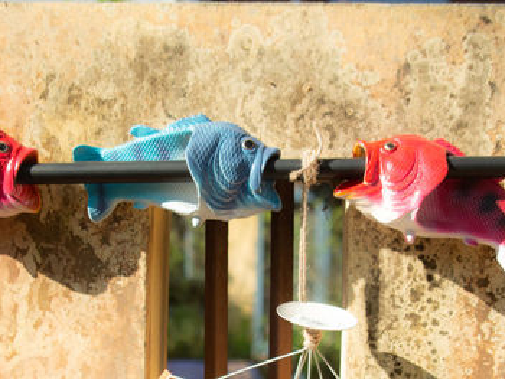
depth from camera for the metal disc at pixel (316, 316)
76.8 centimetres.
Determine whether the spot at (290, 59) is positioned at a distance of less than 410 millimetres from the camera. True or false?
False.
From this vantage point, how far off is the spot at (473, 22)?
86.3 centimetres.
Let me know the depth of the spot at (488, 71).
86.0 centimetres.
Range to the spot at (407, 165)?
74.4 centimetres.
